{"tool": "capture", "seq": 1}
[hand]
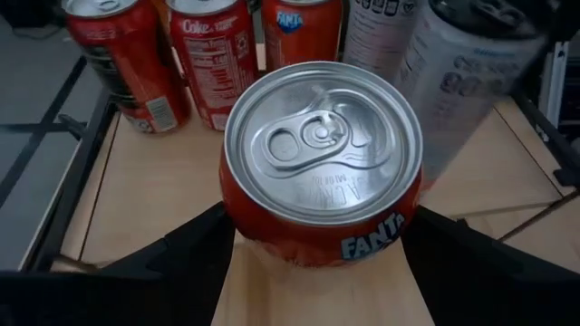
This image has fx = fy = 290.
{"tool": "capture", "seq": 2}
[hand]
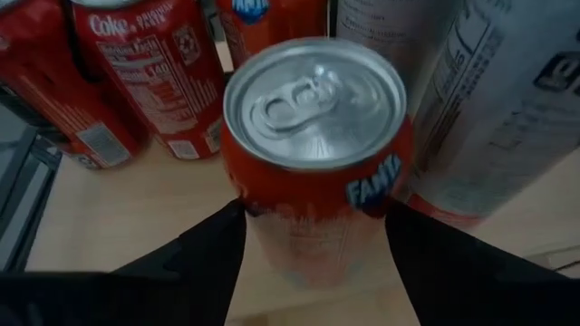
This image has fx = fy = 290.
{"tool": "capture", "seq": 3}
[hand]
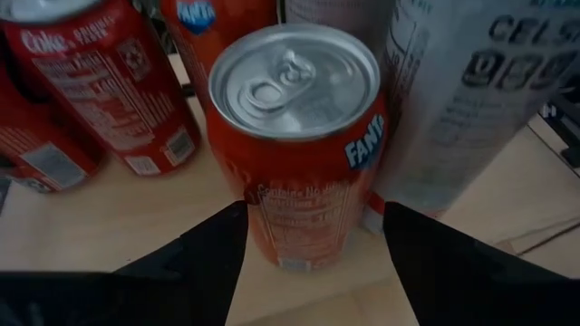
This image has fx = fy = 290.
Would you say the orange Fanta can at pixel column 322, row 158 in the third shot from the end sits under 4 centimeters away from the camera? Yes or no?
no
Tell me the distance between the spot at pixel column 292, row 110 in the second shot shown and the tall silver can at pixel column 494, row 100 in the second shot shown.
Somewhere around 6.2 centimeters.
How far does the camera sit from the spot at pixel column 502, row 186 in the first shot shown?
Roughly 26.2 centimeters.
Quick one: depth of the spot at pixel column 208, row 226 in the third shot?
About 8.1 centimeters.
